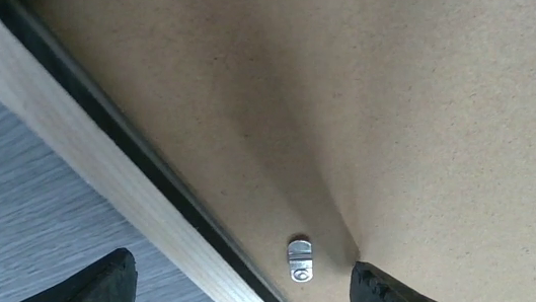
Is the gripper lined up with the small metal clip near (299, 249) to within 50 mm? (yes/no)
Yes
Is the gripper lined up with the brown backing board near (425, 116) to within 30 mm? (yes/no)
No
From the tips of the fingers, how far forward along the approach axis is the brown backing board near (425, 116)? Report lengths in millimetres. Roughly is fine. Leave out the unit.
13
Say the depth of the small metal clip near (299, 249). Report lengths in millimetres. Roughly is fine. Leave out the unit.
151
